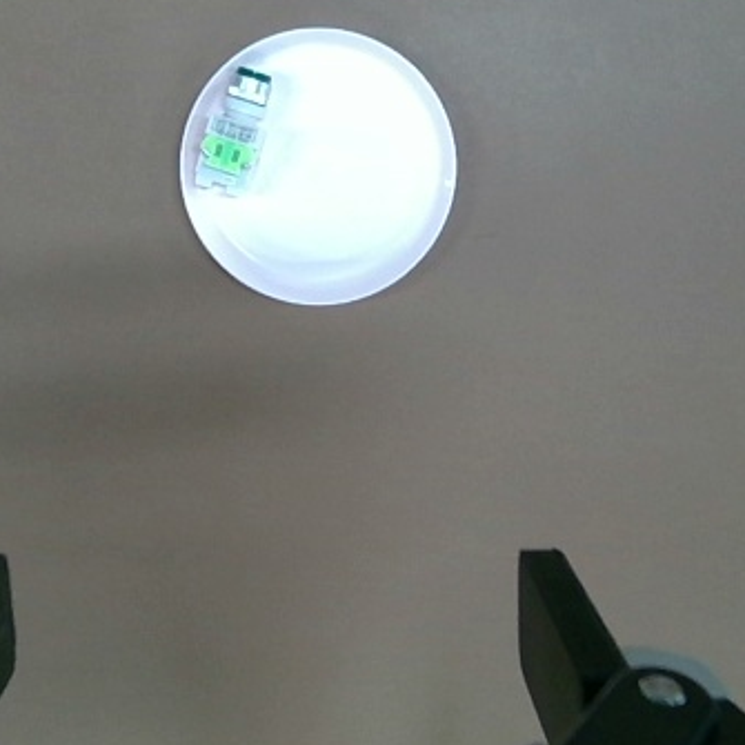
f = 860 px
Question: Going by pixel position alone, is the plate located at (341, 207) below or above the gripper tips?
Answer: above

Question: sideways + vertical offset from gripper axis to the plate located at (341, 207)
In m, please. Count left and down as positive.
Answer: -0.027, -0.042

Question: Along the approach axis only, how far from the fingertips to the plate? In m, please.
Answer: 0.437

